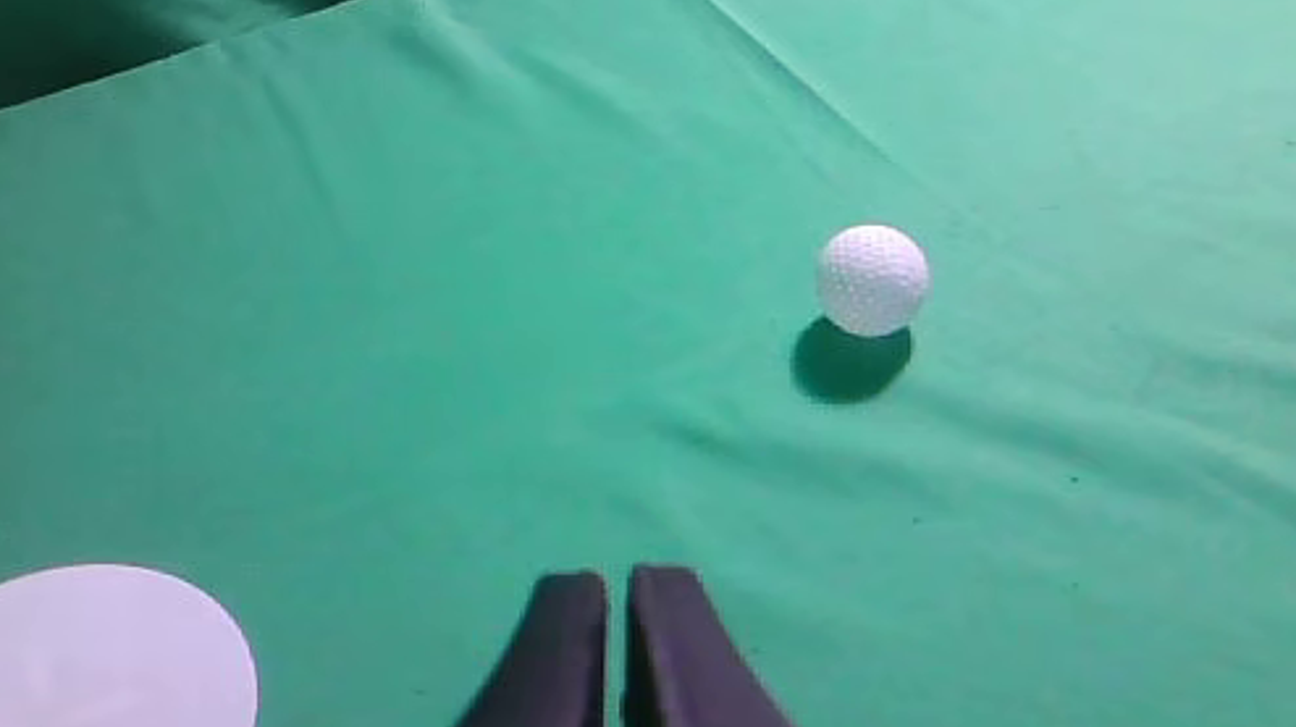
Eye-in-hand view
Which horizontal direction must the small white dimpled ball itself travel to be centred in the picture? left
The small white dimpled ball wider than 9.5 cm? no
